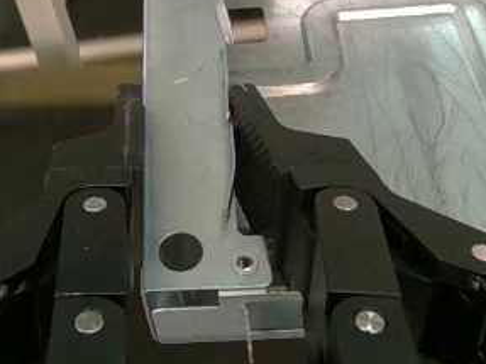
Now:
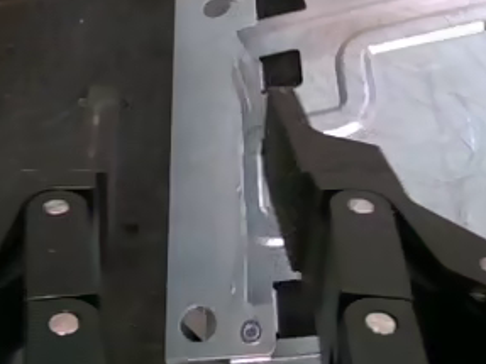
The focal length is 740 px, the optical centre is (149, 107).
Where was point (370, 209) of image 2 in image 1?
on the gripper
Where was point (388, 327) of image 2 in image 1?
on the gripper
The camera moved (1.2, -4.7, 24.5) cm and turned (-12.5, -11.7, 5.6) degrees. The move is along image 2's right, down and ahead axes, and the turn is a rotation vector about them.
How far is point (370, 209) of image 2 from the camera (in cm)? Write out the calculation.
Same point in image 1: it moves with the camera, so can't triangulate
Depth ≈ 11.7 cm
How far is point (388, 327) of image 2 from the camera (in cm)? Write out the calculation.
Same point in image 1: it moves with the camera, so can't triangulate
Depth ≈ 9.2 cm
